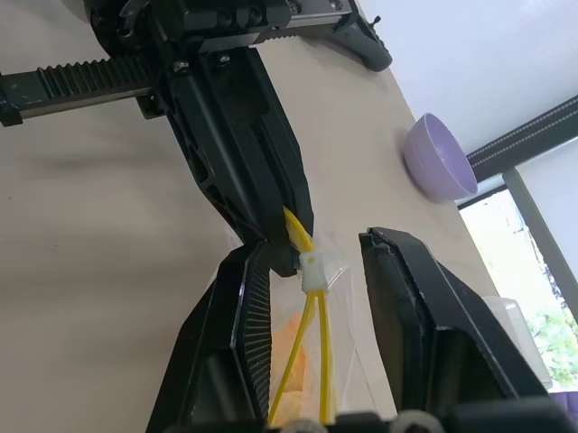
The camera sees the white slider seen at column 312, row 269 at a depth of 10 cm.
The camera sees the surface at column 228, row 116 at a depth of 11 cm.
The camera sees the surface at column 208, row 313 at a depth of 7 cm.
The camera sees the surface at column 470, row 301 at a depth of 6 cm.
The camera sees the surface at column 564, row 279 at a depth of 67 cm.
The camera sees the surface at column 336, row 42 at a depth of 45 cm.
